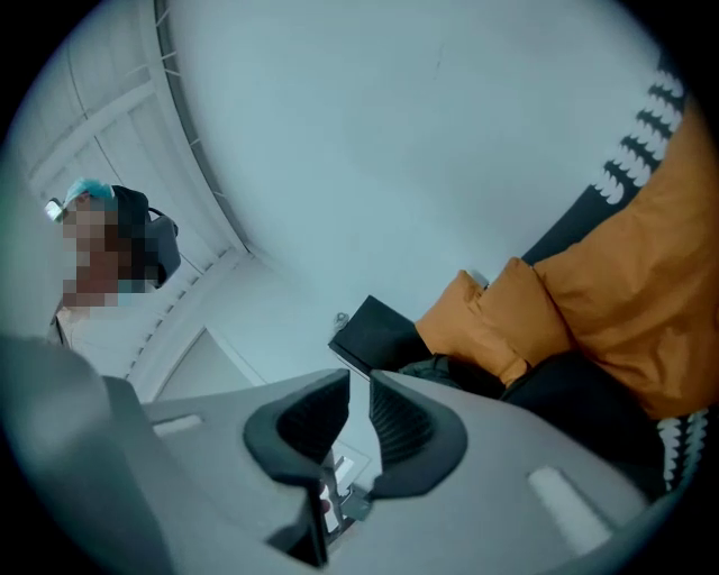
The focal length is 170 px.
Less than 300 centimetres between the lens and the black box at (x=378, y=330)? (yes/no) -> yes
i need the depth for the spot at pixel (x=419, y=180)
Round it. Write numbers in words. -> forty-nine centimetres
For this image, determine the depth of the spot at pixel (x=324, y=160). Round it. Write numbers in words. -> sixty-three centimetres
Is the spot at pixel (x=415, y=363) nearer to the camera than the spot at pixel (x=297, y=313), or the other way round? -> the spot at pixel (x=415, y=363)
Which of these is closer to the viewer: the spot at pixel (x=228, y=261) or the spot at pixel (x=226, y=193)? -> the spot at pixel (x=226, y=193)
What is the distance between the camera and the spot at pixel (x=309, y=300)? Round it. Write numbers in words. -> two hundred seven centimetres
